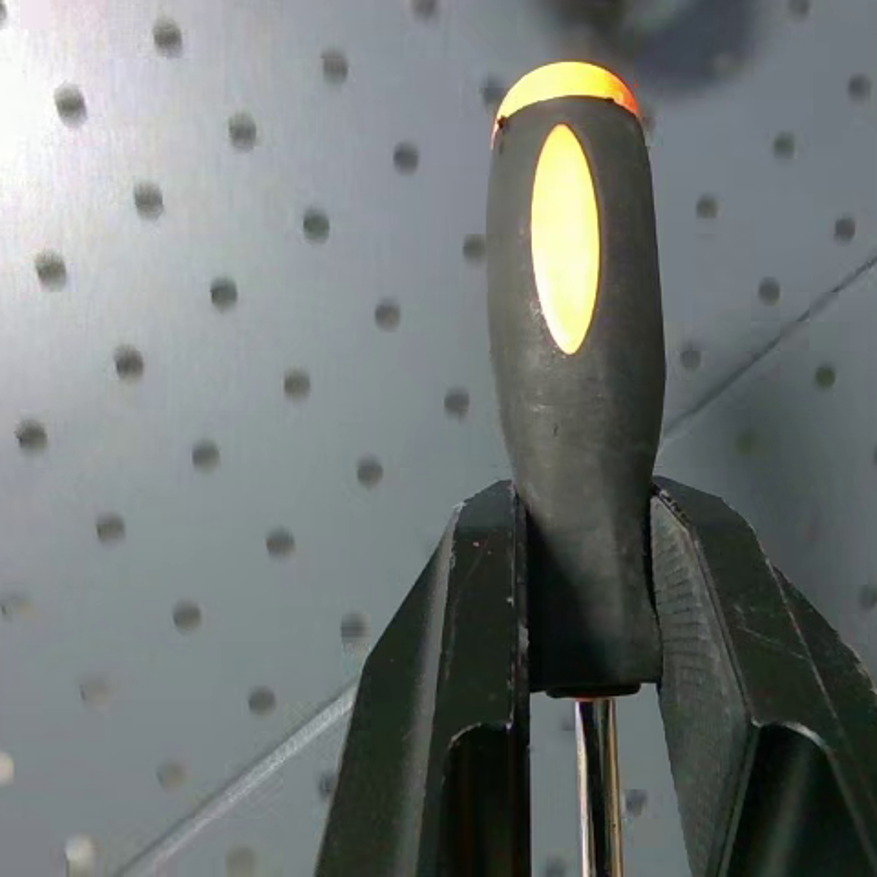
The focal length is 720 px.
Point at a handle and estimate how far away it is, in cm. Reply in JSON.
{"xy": [576, 315], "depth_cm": 9.0}
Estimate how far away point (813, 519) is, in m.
0.201
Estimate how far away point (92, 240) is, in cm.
17.5
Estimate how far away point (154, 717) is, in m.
0.176
